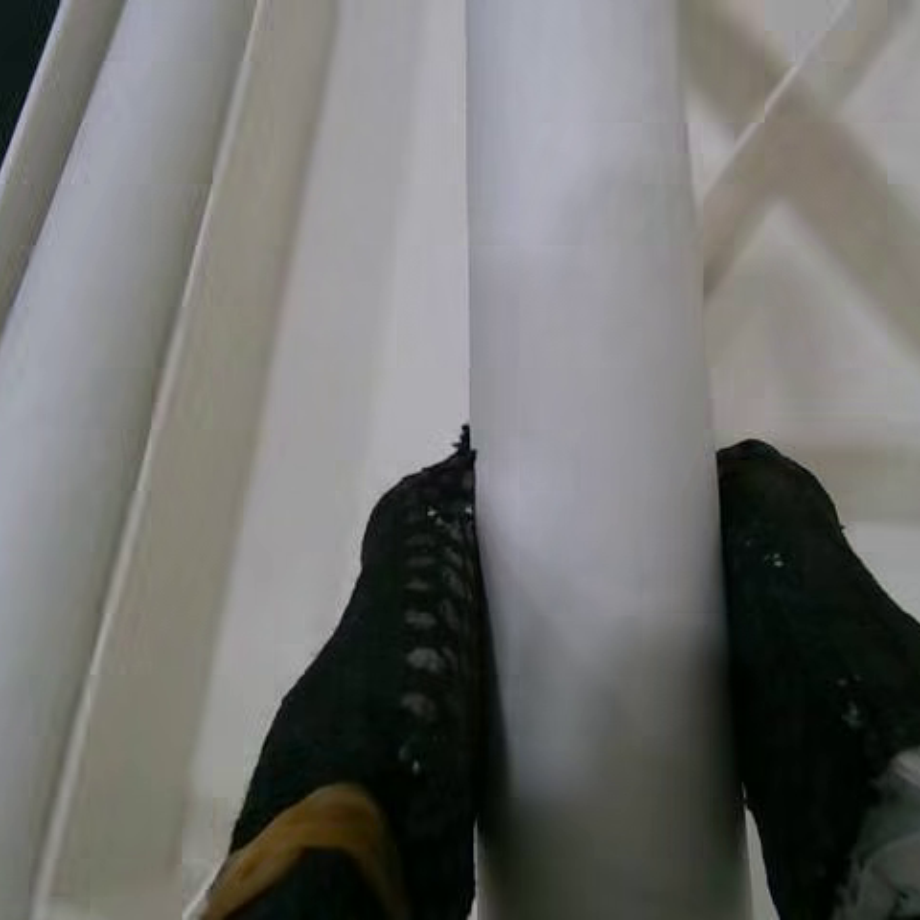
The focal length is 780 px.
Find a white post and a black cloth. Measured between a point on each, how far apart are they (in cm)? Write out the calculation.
White post: at (598, 503), depth: about 7.3 cm
Black cloth: at (846, 685), depth: about 5.8 cm
Offset across the image: about 2.1 cm
Depth offset = 7.3 - 5.8 = 1.5 cm
Total distance = sqrt(offset across the image^2 + depth offset^2) = sqrt(2.1^2 + 1.5^2) = 2.6 cm
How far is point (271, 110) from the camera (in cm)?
18.0
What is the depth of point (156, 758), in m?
0.137
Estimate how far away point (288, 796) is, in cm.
5.5
